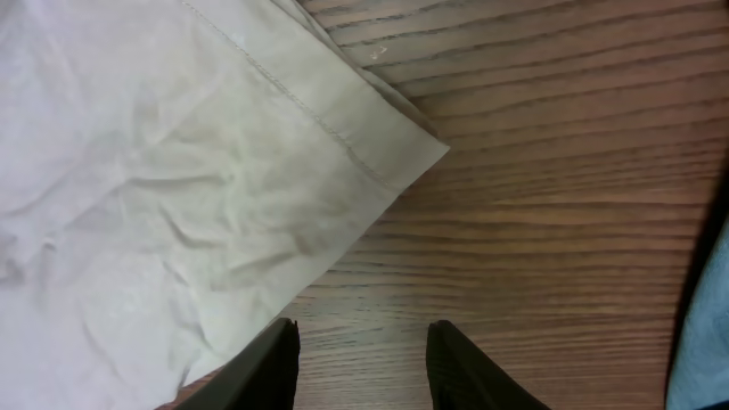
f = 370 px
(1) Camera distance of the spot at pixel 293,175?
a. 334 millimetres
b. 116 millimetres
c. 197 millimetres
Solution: c.
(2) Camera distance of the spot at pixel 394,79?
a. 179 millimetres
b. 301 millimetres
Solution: a.
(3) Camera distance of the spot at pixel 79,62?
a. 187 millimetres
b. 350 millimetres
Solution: a.
